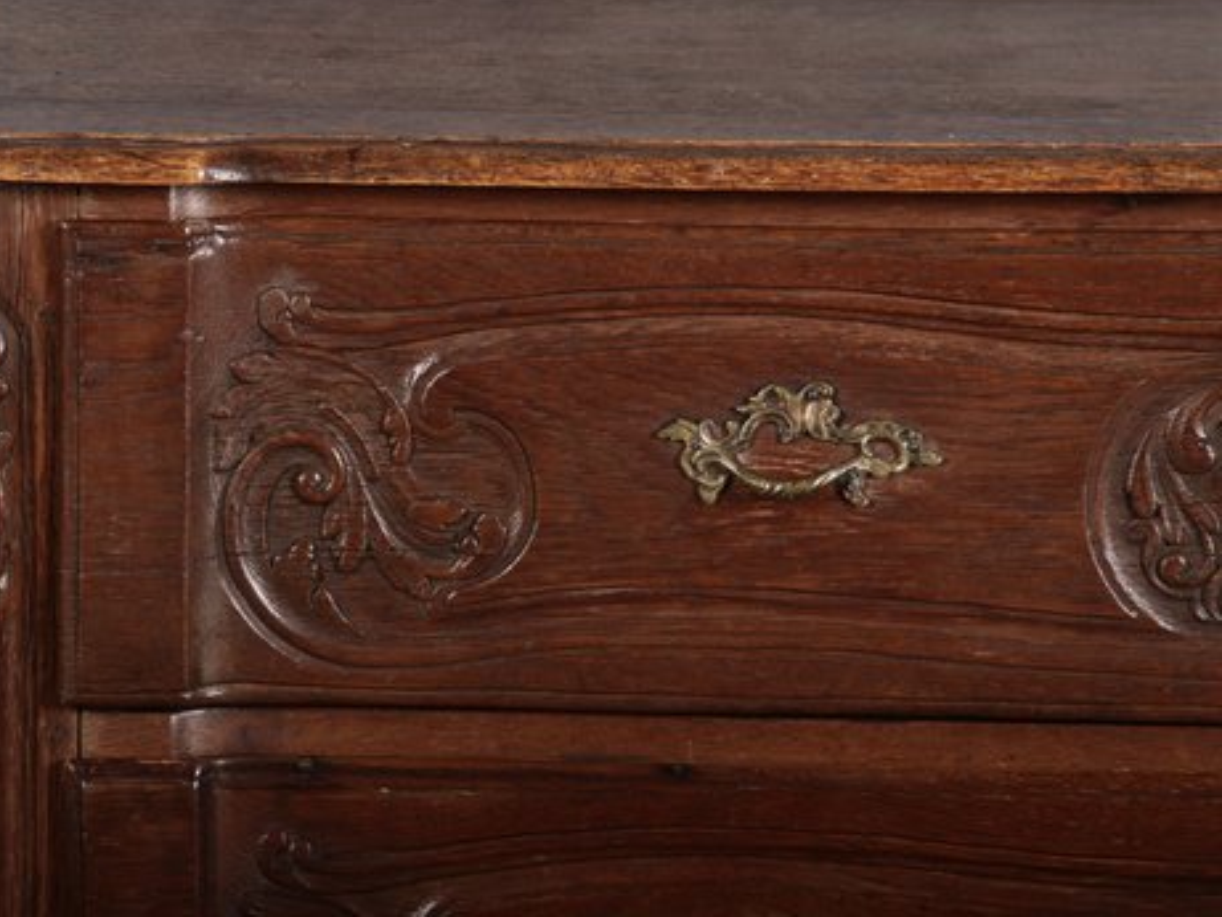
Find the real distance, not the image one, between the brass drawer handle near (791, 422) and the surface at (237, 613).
0.25 meters

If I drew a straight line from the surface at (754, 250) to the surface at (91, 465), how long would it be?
0.29 meters

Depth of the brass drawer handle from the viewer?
1.74 meters

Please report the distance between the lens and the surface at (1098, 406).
1.73 meters

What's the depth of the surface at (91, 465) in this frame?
1.73 meters

